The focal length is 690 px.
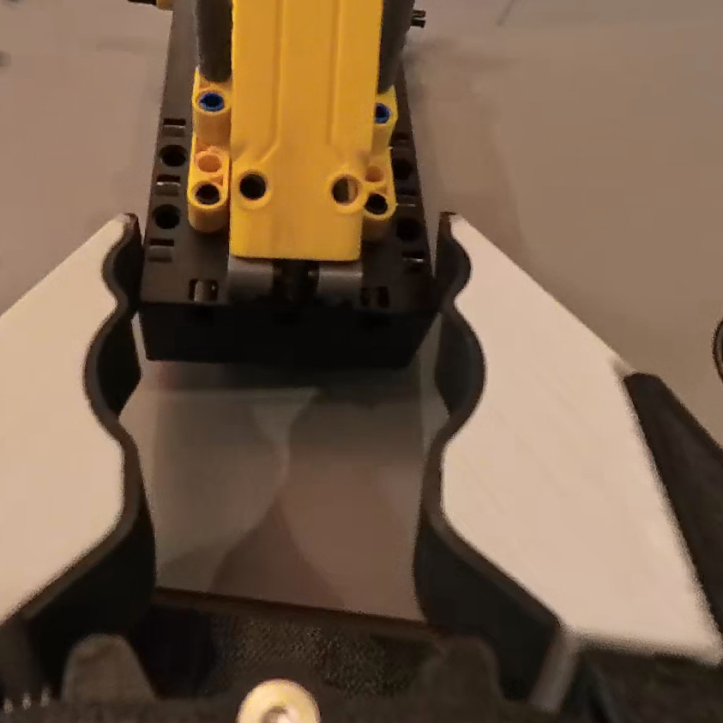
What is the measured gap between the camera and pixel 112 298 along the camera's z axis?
0.102 m

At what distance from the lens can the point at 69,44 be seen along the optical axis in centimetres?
20.2

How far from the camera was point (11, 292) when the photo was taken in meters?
0.164

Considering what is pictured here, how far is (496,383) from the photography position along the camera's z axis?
0.094 m

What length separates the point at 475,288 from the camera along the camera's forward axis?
111 millimetres

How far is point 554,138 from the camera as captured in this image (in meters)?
0.195

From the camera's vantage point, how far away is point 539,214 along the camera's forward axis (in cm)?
18.3

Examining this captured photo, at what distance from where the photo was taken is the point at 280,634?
0.201m

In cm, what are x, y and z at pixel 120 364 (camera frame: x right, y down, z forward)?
(-3.6, -0.1, 9.9)

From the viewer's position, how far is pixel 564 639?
0.068 metres
